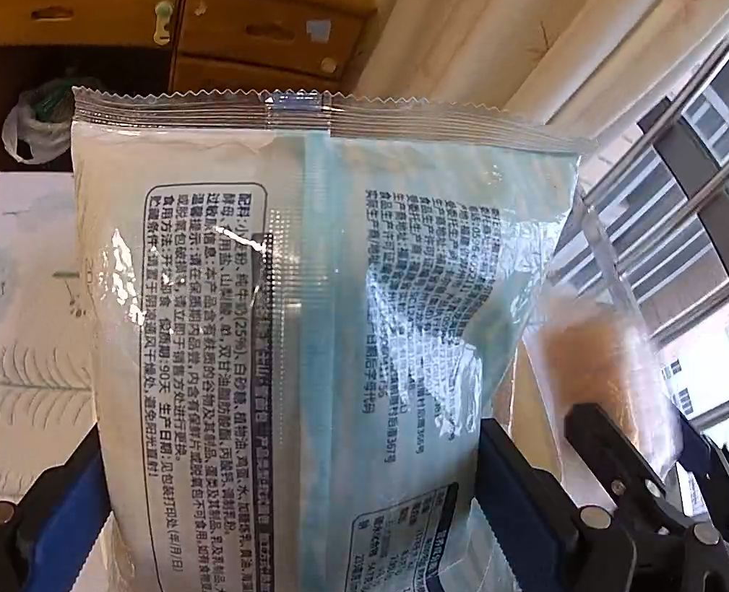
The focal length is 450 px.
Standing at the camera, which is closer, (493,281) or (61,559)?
(61,559)

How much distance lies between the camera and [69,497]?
0.214 feet

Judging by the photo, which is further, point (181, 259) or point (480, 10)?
point (480, 10)

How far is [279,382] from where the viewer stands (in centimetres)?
8.0

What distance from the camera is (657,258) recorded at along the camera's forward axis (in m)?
0.494

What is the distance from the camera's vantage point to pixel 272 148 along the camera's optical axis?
83mm

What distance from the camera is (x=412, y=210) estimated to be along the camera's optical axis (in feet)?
0.289

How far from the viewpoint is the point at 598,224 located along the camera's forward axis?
1.910ft

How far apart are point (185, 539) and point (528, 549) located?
0.070 meters

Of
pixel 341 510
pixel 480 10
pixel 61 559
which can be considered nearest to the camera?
pixel 61 559

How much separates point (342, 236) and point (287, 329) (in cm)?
2.0

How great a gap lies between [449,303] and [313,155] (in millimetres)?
41

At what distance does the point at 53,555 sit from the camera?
0.056 meters

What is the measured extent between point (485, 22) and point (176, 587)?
1.530 ft

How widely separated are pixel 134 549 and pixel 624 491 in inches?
6.04

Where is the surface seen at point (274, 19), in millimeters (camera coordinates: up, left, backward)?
(496, 141, -675)

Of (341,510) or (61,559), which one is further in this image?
(341,510)

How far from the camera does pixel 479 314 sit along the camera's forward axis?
97 millimetres

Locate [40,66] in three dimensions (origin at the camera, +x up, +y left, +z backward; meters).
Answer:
(0.658, 0.867, -0.869)

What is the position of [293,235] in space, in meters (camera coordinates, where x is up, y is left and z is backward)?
(0.011, 0.013, -0.080)

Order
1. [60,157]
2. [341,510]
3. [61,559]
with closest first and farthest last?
1. [61,559]
2. [341,510]
3. [60,157]

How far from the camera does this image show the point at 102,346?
0.244 ft

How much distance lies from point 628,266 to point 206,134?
1.975 ft
